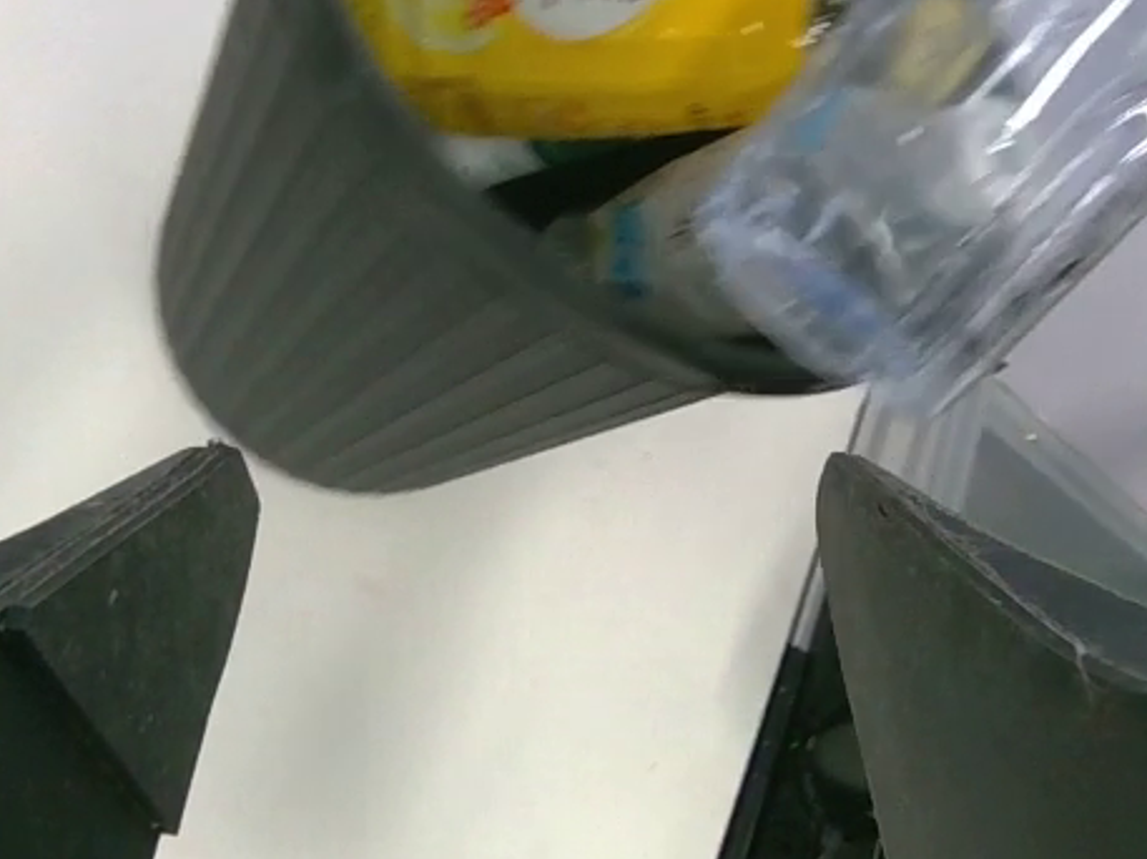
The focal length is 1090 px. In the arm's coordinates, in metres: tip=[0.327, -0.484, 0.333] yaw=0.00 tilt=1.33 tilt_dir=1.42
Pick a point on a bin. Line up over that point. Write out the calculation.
Bin: pixel (397, 350)
Where the gripper would land: (130, 679)
Offset right in the picture ≈ 0.030 m
Offset up in the picture ≈ 0.074 m
Picture right, in the arm's axes = (cos(yaw), sin(yaw)) = (cos(0.00), sin(0.00)) = (1.000, 0.000)
Picture up, in the arm's axes = (-sin(yaw), cos(yaw)) = (0.000, 1.000)
Move = offset right × picture right + offset up × picture up = 0.030 × (1.000, 0.000) + 0.074 × (0.000, 1.000) = (0.030, 0.074) m
Target = tip + move = (0.327, -0.484) + (0.030, 0.074) = (0.357, -0.410) m
Length of the move = √(0.030² + 0.074²) = 0.080 m
Already lined up (within 0.02 m)? 0.080 ≥ 0.02, so no
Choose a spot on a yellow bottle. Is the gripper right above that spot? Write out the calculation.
Yellow bottle: pixel (553, 28)
Where the gripper would land: (130, 679)
Offset right in the picture ≈ 0.058 m
Offset up in the picture ≈ 0.169 m
Picture right, in the arm's axes = (cos(yaw), sin(yaw)) = (cos(0.00), sin(0.00)) = (1.000, 0.000)
Picture up, in the arm's axes = (-sin(yaw), cos(yaw)) = (0.000, 1.000)
Move = offset right × picture right + offset up × picture up = 0.058 × (1.000, 0.000) + 0.169 × (0.000, 1.000) = (0.058, 0.169) m
Target = tip + move = (0.327, -0.484) + (0.058, 0.169) = (0.385, -0.315) m
Length of the move = √(0.058² + 0.169²) = 0.179 m
Lined up (within 0.02 m)? 0.179 ≥ 0.02, so no
